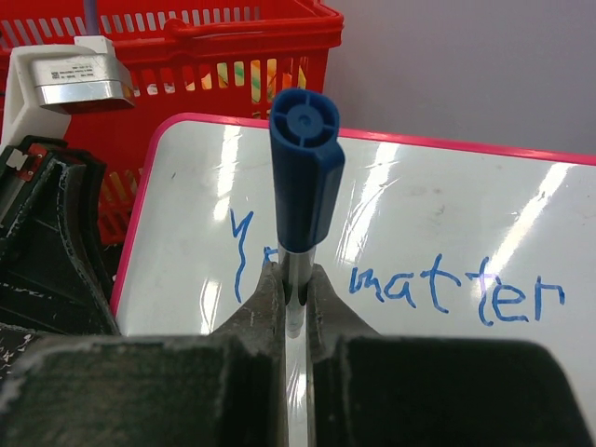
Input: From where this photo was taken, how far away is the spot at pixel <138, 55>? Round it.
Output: 0.30 metres
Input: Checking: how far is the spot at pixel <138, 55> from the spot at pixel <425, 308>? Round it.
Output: 0.30 metres
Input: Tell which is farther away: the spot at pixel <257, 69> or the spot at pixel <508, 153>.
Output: the spot at pixel <257, 69>
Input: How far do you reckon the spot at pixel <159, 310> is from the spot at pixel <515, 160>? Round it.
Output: 0.24 metres
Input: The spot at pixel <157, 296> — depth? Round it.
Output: 0.23 metres
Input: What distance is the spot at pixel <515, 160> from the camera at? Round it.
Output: 0.22 metres
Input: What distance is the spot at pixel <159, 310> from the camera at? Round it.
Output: 0.23 metres
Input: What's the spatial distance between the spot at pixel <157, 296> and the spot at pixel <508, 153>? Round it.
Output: 0.24 metres
